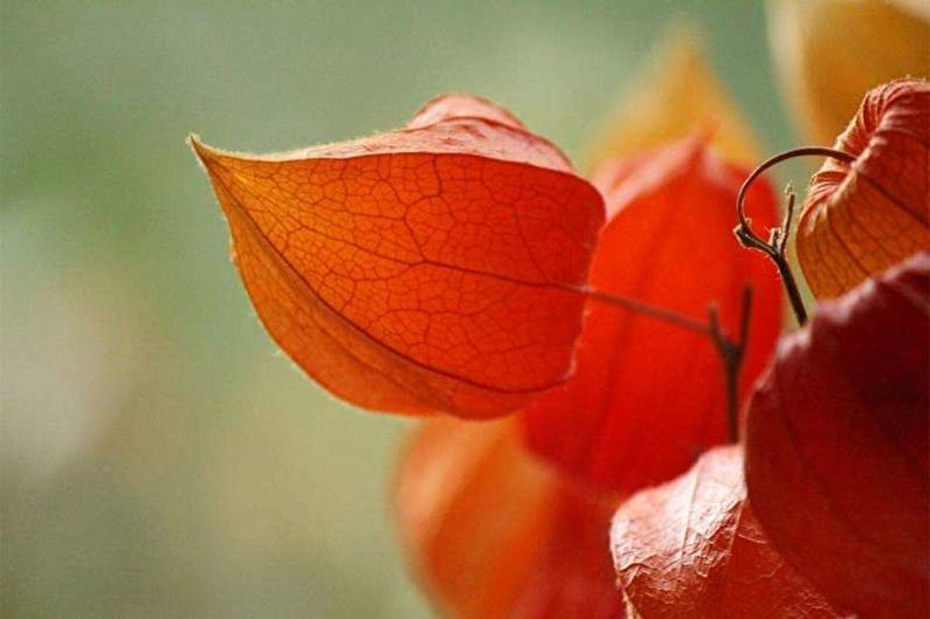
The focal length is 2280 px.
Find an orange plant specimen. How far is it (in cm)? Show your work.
Location: (417, 258)
Edge pixels: (231, 226), (581, 286)
Size in pixels = √((581 - 231)² + (286 - 226)²) = 355 px
Actual size ≈ 4.5 cm
Distance = focal length · actual size / size in pixels = 2280 · 4.5 / 355 = 28.9 cm
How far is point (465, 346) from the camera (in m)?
0.290
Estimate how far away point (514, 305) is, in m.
0.291
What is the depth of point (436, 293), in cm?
28.5
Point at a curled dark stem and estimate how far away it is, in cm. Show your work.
Location: (785, 228)
Edge pixels: (787, 151), (799, 322)
Size in pixels = √((799 - 787)² + (322 - 151)²) = 171 px
Actual size ≈ 2.0 cm
Distance = focal length · actual size / size in pixels = 2280 · 2.0 / 171 = 26.7 cm
